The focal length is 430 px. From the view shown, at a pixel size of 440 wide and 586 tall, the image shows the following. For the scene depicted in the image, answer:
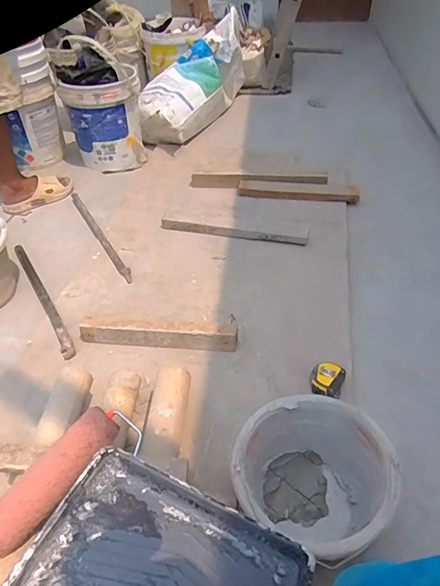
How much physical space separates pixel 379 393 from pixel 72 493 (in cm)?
69.3

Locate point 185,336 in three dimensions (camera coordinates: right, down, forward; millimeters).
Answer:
(-84, 106, 1042)

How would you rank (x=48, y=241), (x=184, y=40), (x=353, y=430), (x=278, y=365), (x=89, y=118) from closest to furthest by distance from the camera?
(x=353, y=430) → (x=278, y=365) → (x=48, y=241) → (x=89, y=118) → (x=184, y=40)

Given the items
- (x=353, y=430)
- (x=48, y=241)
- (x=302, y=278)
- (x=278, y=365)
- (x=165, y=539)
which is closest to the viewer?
(x=165, y=539)

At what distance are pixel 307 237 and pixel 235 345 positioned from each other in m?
0.453

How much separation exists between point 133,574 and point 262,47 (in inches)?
94.15

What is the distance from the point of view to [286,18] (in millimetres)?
2214

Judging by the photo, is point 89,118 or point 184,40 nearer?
point 89,118

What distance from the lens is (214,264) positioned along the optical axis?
1260mm

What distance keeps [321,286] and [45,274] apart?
0.787 meters

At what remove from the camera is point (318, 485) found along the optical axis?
2.607 ft

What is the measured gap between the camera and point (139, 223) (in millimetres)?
1431

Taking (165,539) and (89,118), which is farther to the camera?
(89,118)

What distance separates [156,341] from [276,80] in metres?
1.792

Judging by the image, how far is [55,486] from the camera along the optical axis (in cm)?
63.3

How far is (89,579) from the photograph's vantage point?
17.69 inches

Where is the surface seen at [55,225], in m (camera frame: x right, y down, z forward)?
(-0.546, -0.226, 1.436)

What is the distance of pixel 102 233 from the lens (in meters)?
1.390

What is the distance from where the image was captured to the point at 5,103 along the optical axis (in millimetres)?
1270

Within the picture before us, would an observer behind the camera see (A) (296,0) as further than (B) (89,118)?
Yes

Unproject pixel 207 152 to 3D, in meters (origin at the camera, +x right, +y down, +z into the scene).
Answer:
(-0.052, -0.579, 1.772)

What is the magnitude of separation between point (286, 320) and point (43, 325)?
2.043ft

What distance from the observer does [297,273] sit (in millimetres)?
1210
